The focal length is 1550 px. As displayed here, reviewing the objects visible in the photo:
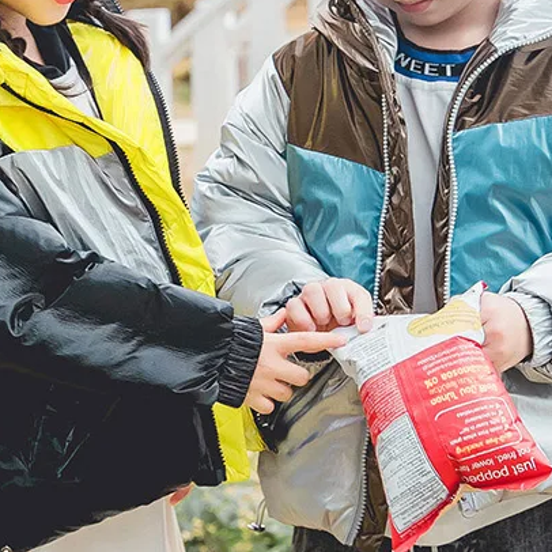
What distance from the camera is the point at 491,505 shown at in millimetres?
2018

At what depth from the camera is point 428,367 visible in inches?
71.5

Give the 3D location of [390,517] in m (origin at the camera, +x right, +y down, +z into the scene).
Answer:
(0.14, 0.29, 1.90)

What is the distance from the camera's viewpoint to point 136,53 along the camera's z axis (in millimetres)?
2193

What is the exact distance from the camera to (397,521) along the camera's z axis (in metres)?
1.84

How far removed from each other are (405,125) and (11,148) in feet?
1.69

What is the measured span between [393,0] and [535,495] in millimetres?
673

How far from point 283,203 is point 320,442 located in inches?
13.0

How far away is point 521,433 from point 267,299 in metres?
0.40

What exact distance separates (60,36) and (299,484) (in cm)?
70

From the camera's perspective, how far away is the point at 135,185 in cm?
203

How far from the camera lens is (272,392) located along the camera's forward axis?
1932mm

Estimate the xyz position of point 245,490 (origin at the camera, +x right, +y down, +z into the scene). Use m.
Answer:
(-0.08, 0.58, 4.20)

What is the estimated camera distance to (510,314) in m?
1.90

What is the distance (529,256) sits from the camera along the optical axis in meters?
2.03

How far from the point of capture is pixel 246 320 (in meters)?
1.92

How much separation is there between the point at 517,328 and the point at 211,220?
1.56 feet

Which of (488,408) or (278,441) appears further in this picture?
(278,441)

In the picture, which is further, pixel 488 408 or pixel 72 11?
pixel 72 11

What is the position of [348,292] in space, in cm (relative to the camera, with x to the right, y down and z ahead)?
(9, 2, 195)
